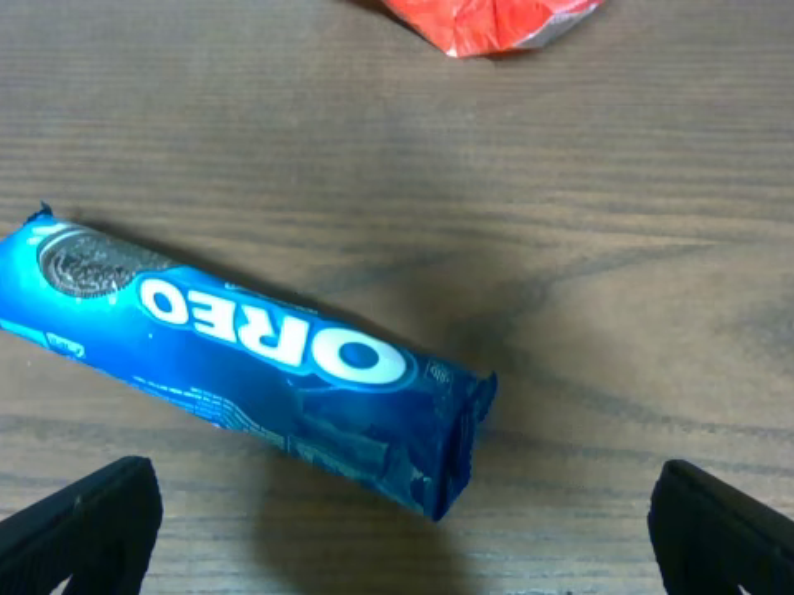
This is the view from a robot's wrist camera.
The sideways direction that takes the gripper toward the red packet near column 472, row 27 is right.
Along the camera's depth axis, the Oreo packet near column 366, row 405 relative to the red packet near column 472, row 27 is closer.
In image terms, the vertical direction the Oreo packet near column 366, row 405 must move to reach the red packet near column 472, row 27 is up.
